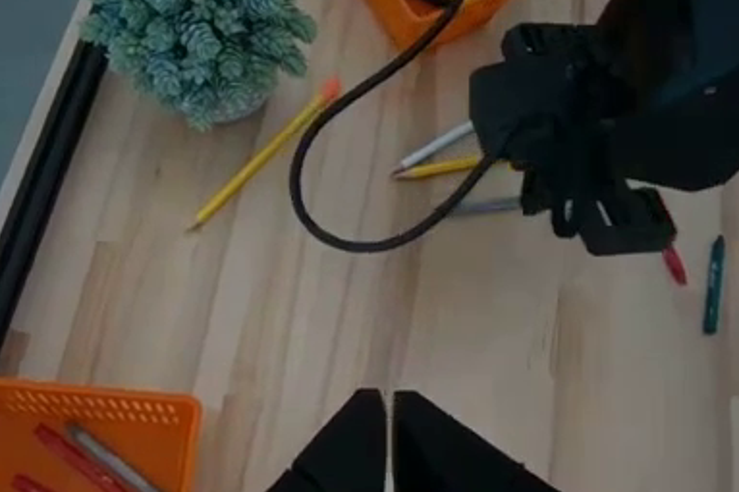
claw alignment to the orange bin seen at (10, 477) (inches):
left: 8.7; down: 6.9
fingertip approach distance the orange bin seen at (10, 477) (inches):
9.3
